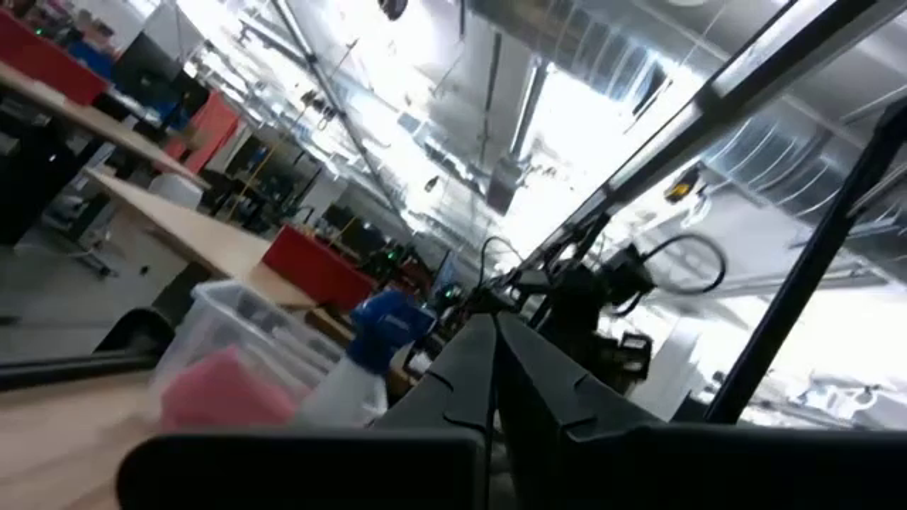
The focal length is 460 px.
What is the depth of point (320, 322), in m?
1.82
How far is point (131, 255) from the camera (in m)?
3.58
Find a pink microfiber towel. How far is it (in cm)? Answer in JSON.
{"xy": [218, 395], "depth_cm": 49.2}
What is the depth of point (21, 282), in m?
2.41
